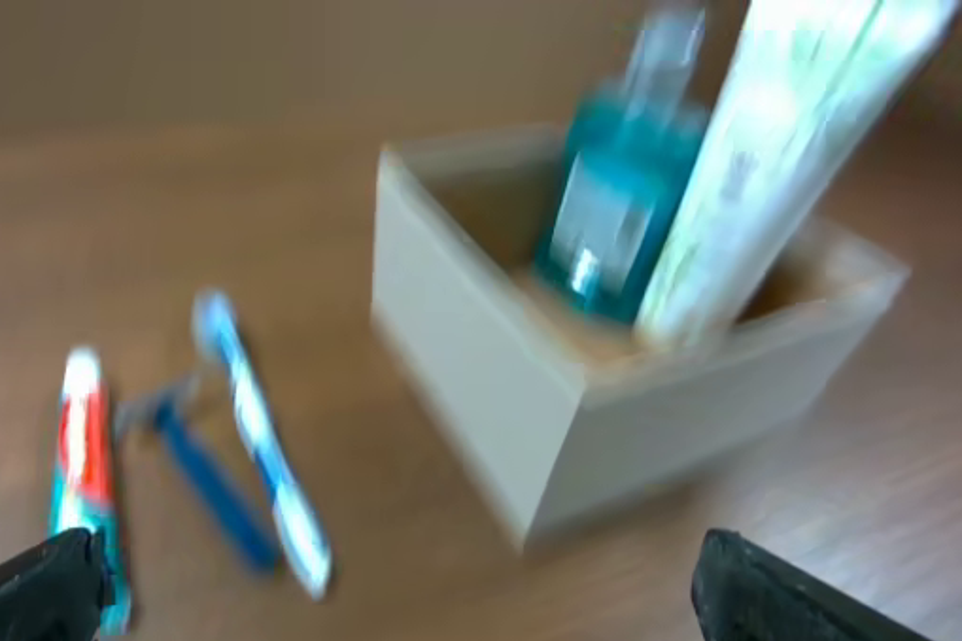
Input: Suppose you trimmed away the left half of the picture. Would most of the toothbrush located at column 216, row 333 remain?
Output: no
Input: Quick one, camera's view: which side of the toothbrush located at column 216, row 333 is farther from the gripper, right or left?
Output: left
